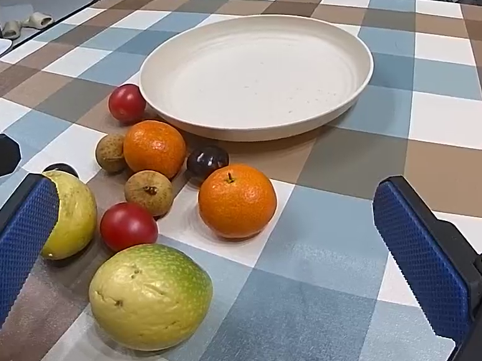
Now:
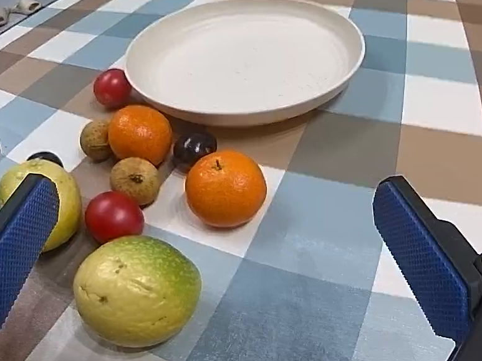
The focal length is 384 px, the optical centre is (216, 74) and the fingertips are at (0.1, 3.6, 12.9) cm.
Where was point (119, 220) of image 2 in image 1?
[133, 229]
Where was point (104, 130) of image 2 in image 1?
[119, 144]
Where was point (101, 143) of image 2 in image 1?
[116, 156]
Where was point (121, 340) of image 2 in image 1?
[134, 343]
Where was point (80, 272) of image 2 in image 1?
[96, 277]
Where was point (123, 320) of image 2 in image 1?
[136, 323]
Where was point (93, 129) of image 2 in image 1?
[108, 143]
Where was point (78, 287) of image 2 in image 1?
[94, 292]
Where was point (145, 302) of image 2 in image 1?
[159, 306]
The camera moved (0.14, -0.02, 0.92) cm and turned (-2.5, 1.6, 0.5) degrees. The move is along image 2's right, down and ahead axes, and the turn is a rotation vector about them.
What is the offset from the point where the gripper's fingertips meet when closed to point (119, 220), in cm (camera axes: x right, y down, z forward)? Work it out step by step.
Match in image 1: (133, 229)
Lens distortion: too large to triangulate
Estimated depth: about 18.9 cm
Right of the camera: about -5.1 cm
Down from the camera: about 7.8 cm
Offset = (right, down, depth) - fingertips = (-5.1, 7.8, 18.9) - (0.1, 3.6, 12.9) = (-5.2, 4.2, 6.0) cm
Between the fingers? no
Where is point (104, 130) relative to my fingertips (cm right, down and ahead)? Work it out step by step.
Match in image 1: (119, 144)
Lens distortion: small
With the camera's turn undone = (119, 144) rotated by (2.5, -1.6, -0.5) degrees = (109, 128)
Shift in x = 109 - 104 = 5 px, too small to triangulate
Estimated depth: about 26.0 cm
Right of the camera: about -7.9 cm
Down from the camera: about 3.9 cm
Offset = (right, down, depth) - fingertips = (-7.9, 3.9, 26.0) - (0.1, 3.6, 12.9) = (-8.0, 0.3, 13.1) cm
Between the fingers? no
